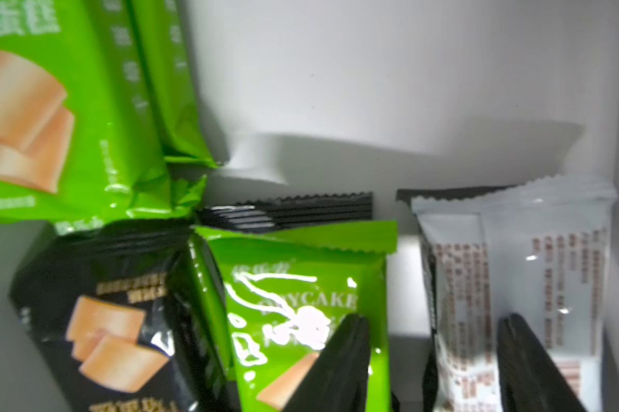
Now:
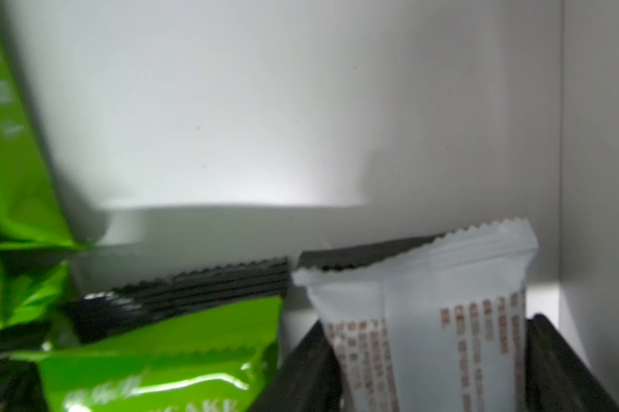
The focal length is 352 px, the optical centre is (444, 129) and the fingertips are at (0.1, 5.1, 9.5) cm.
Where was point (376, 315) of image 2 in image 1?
[477, 240]
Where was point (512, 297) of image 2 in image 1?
[594, 233]
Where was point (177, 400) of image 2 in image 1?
[313, 288]
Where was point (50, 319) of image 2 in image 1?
[193, 219]
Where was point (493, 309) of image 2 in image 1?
[577, 243]
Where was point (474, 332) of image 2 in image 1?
[560, 261]
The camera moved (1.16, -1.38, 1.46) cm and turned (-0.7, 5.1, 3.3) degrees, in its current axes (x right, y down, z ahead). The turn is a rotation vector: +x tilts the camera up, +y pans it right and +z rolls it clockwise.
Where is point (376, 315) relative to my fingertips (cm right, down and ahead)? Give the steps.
In image 1: (477, 240)
Lens distortion: small
Without the rotation = (477, 240) rotated by (0.7, -5.1, -3.3) degrees = (452, 234)
Parallax in y = 234 − 315 = -81 px
Pixels from centre = 234 − 129 = 105 px
Depth = (focal length × move down − pixels from centre × move ahead) ÷ parallax = (352 × (-1.38) − 105 × 1.46) ÷ (-81) = (-485.76 − 153.3) ÷ (-81) = -639.06 ÷ (-81) = 7.9 cm
Right of the camera ≈ -1.5 cm
Down from the camera ≈ 3.9 cm
Offset = (right, down, depth) − fingertips = (-1.5, 3.9, 7.9) − (0.1, 5.1, 9.5) = (-1.6, -1.2, -1.6) cm
Between the fingers? maybe
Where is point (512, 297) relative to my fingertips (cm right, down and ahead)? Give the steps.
In image 1: (594, 233)
Lens distortion: small
Without the rotation = (594, 233) rotated by (0.7, -5.1, -3.3) degrees = (563, 217)
Parallax in y = 217 − 297 = -80 px
Pixels from centre = 217 − 129 = 88 px
Depth = (focal length × move down − pixels from centre × move ahead) ÷ parallax = (352 × (-1.38) − 88 × 1.46) ÷ (-80) = (-485.76 − 128.48) ÷ (-80) = -614.24 ÷ (-80) = 7.7 cm
Right of the camera ≈ 1.5 cm
Down from the camera ≈ 3.4 cm
Offset = (right, down, depth) − fingertips = (1.5, 3.4, 7.7) − (0.1, 5.1, 9.5) = (1.4, -1.7, -1.8) cm
Between the fingers? no
